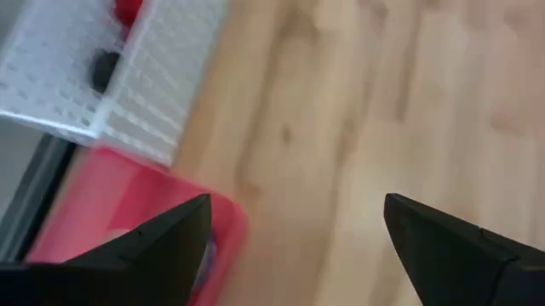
**Tell me the distance from the camera to the white perforated basket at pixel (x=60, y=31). Measure in centimetres.**
Around 31.1 centimetres.

**What lateral offset do the fingertips have to make up to be aligned with the white perforated basket in centimetres?**
Something like 25.6 centimetres left.

**gripper cam: up or down to line up with the white perforated basket?**
Up.

